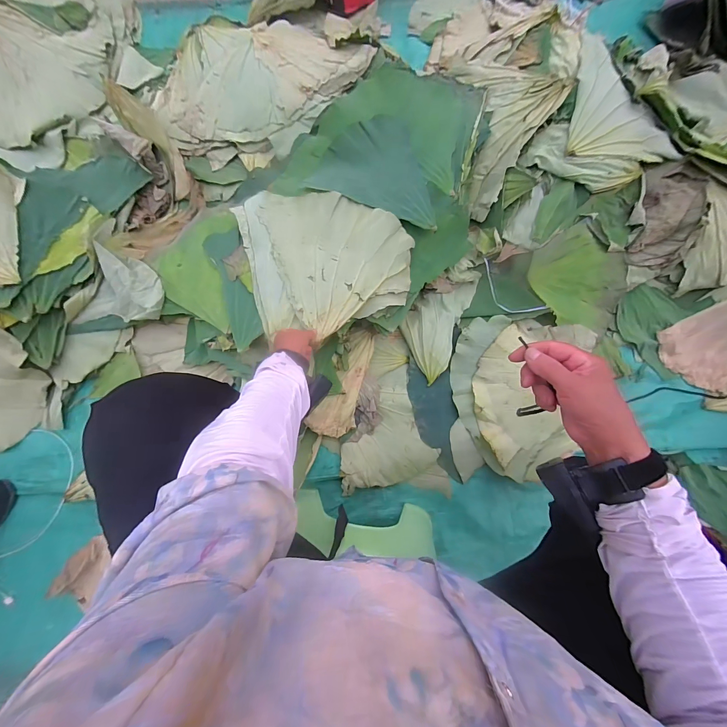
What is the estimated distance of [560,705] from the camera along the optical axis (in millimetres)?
186

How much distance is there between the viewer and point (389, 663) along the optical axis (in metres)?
0.16

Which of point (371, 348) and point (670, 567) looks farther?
point (371, 348)

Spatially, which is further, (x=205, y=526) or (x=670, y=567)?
(x=670, y=567)

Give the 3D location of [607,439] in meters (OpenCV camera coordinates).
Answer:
(0.223, 0.069, 0.297)

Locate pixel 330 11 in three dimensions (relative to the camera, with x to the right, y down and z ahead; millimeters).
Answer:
(-93, -991, 912)

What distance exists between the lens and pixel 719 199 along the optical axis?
68.4 cm

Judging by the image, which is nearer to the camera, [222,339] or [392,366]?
[222,339]

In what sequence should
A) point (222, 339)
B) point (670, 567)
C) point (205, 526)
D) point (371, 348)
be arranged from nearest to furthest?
point (205, 526), point (670, 567), point (222, 339), point (371, 348)

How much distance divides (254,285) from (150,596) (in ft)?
1.87

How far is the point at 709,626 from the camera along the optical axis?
242 mm

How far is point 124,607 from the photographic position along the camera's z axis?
16.0 centimetres

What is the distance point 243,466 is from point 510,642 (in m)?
0.24

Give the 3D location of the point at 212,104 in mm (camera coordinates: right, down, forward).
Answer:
(-353, -607, 759)

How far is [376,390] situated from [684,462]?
0.74m

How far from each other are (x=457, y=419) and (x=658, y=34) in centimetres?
119.7

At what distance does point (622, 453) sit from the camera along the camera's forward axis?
0.957 feet

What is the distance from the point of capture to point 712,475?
75.5 cm

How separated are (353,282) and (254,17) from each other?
0.89 meters

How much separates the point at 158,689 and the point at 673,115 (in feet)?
3.75

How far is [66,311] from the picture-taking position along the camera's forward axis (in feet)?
2.29

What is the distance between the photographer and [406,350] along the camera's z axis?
794mm

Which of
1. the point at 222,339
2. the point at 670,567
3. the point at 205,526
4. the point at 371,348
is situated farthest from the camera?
the point at 371,348
